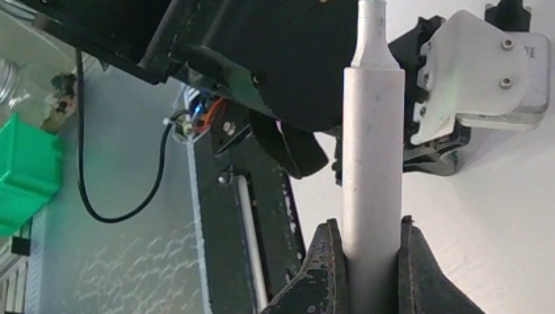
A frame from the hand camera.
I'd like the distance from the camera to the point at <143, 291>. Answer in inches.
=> 26 in.
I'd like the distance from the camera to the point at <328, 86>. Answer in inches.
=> 9 in.
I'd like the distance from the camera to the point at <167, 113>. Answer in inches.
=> 30 in.
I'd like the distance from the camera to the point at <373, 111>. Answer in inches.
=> 4 in.
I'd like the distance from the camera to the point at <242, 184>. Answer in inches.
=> 23 in.
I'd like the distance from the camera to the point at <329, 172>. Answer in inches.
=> 20 in.
